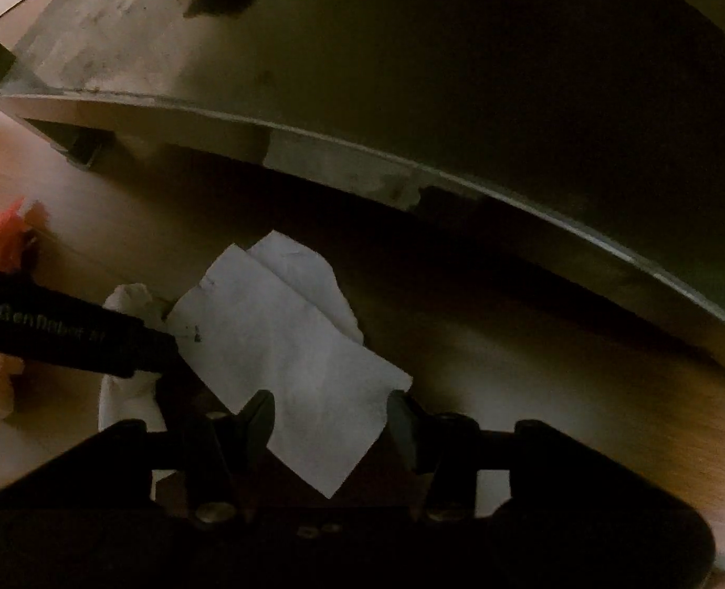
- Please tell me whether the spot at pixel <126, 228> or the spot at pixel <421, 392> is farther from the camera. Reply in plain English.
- In terms of distance to the camera, between the spot at pixel <126, 228> and the spot at pixel <421, 392> the larger belongs to the spot at pixel <126, 228>.
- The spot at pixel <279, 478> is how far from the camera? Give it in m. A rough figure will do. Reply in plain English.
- The depth of the spot at pixel <279, 478> is 0.19 m.
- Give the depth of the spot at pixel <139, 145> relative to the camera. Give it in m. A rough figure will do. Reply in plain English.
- The distance between the camera and the spot at pixel <139, 145> comes out to 0.24 m.
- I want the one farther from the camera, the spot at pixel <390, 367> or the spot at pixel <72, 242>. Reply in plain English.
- In terms of distance to the camera, between the spot at pixel <390, 367> and the spot at pixel <72, 242> the larger belongs to the spot at pixel <72, 242>.
